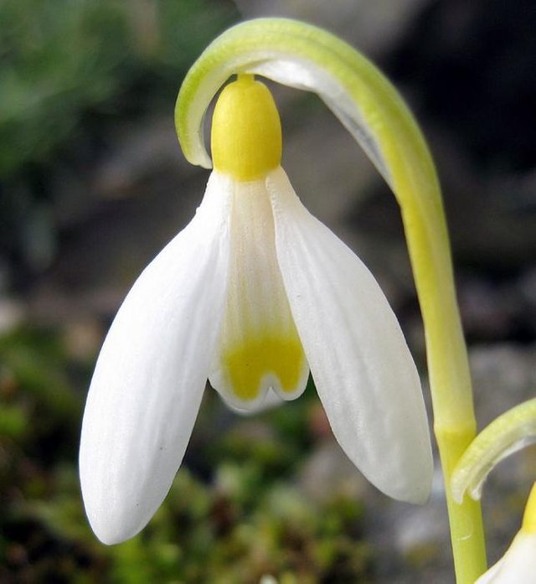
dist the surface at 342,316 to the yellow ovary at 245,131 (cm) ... 1
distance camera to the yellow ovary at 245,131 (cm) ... 7
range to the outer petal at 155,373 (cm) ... 7
